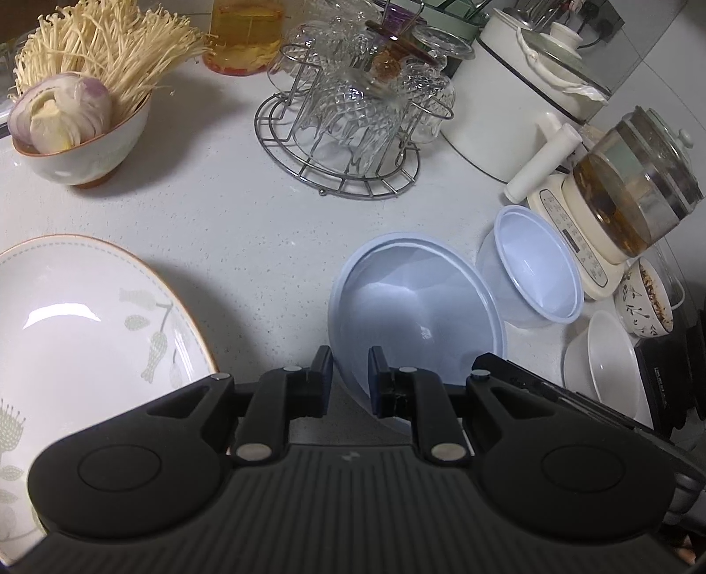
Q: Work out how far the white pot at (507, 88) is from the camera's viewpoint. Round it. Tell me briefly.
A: Measured from the camera, the white pot at (507, 88) is 11 inches away.
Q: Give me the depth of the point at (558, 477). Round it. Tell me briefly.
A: The point at (558, 477) is at a depth of 2 inches.
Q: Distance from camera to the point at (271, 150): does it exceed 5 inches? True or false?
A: True
